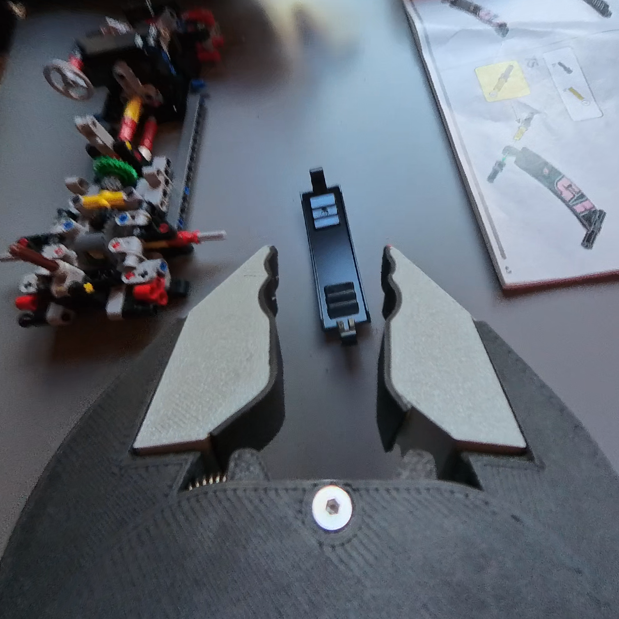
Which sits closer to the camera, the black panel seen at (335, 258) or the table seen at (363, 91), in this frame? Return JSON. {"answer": "black panel"}
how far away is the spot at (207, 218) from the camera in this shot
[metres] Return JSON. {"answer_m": 0.201}
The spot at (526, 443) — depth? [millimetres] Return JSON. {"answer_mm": 63}
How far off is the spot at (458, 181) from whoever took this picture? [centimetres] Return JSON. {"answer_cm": 17.6}
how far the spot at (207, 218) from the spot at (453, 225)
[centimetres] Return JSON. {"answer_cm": 14.3}
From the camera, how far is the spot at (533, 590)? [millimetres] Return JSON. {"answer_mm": 44}
